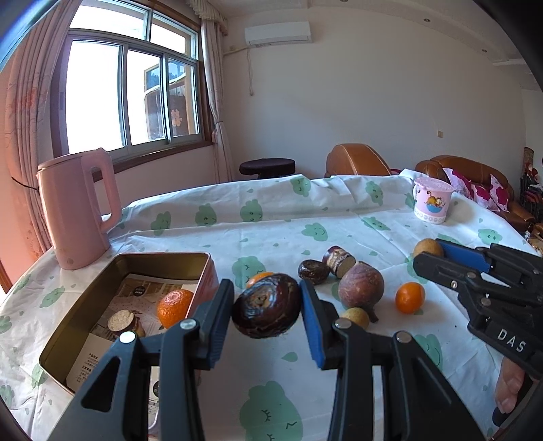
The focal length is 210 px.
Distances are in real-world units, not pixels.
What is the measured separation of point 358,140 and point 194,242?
248.9cm

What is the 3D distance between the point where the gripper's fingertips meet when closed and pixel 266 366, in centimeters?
8.1

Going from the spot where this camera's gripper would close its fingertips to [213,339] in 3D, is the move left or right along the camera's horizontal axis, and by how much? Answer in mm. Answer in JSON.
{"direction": "left", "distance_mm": 21}

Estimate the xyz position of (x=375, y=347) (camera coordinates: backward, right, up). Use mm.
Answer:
(-66, 45, -47)

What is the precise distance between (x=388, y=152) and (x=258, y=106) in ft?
5.673

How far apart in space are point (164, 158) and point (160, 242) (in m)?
1.432

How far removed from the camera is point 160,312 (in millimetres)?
170

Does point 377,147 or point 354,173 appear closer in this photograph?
point 354,173

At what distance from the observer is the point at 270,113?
222.4 cm

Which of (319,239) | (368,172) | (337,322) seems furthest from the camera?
(368,172)

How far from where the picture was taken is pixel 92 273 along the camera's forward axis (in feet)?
0.875

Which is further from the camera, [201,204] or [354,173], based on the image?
[354,173]

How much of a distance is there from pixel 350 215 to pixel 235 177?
2.225m

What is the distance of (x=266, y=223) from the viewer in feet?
1.302

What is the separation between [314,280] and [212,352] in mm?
175

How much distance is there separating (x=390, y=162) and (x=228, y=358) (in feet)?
9.164

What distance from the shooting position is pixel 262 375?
0.141 metres

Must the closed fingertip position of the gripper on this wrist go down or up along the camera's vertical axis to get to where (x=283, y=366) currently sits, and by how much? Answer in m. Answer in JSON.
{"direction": "down", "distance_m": 0.078}

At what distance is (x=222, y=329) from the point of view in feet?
0.282

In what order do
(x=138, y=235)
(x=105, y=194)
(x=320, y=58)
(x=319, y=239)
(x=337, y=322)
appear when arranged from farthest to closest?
(x=320, y=58) > (x=105, y=194) > (x=138, y=235) > (x=319, y=239) > (x=337, y=322)

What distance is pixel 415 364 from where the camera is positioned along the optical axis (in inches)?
1.96

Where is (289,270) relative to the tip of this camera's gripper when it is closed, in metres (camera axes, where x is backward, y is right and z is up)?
(-0.134, 0.031, -0.015)

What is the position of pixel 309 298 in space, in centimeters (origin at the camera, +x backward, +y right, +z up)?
(-9.9, 2.2, -3.3)

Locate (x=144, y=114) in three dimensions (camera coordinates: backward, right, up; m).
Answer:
(-1.274, -0.991, 0.961)

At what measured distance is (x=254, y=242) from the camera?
33.6cm

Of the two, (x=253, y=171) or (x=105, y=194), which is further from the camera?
(x=253, y=171)

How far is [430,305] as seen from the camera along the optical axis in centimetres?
17.4
